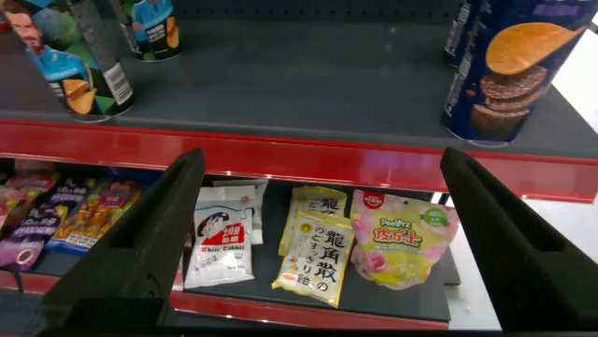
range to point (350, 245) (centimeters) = 66.5
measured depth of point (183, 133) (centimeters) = 29.4
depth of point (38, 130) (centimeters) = 31.0
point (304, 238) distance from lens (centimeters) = 67.0
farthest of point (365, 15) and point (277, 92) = point (365, 15)
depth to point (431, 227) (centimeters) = 51.7
